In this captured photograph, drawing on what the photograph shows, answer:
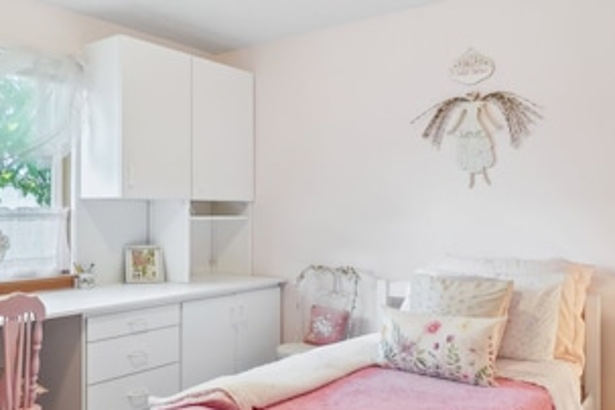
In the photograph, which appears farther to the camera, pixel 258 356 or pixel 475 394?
pixel 258 356

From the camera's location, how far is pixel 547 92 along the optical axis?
3334mm

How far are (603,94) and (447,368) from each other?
1.57 metres

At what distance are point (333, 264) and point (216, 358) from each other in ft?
3.10

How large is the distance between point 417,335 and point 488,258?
2.89 ft

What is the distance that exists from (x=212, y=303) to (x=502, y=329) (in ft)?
5.14

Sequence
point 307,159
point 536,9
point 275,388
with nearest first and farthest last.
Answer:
1. point 275,388
2. point 536,9
3. point 307,159

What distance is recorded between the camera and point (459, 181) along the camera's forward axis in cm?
354

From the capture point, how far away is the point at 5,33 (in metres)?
3.13

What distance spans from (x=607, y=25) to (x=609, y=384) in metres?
1.65

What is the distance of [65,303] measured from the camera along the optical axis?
9.20 feet

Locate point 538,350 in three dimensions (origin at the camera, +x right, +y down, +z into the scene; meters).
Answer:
(0.93, 0.61, 2.72)

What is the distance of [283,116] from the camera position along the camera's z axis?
4.20 metres

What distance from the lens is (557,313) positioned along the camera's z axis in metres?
2.80

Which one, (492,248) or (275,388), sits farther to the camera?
(492,248)

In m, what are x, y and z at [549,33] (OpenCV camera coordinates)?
(1.13, -0.80, 3.34)

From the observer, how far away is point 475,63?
351 centimetres

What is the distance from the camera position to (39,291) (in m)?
3.18

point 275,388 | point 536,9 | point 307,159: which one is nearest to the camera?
point 275,388

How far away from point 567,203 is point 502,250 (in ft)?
1.20

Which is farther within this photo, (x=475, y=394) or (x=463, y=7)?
(x=463, y=7)

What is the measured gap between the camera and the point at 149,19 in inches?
145

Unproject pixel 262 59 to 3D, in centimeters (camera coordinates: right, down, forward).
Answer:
(-32, -94, 430)
